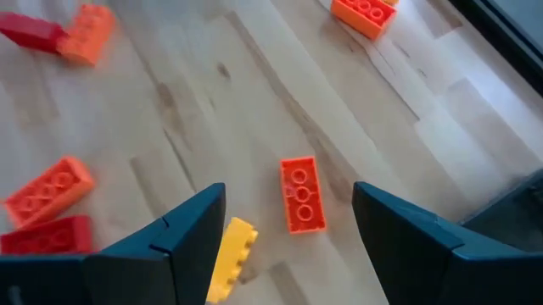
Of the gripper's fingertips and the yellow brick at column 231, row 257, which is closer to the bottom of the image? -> The yellow brick at column 231, row 257 is nearer the bottom of the image than the gripper's fingertips.
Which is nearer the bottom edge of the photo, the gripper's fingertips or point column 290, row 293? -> Point column 290, row 293 is nearer the bottom of the photo than the gripper's fingertips.
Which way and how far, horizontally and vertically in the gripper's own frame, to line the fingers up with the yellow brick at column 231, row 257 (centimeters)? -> The in-plane displacement from the gripper axis to the yellow brick at column 231, row 257 amounts to 4.1 centimeters to the left and 9.9 centimeters down.
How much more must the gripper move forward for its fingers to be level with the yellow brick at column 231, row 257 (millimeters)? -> About 77 millimeters, forward only.
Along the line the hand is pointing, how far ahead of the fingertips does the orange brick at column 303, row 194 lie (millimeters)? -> Approximately 116 millimeters.
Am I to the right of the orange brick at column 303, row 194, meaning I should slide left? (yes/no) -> No.
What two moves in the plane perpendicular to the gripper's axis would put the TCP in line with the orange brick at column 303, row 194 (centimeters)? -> Shift 1.8 centimeters to the right and 6.4 centimeters down.
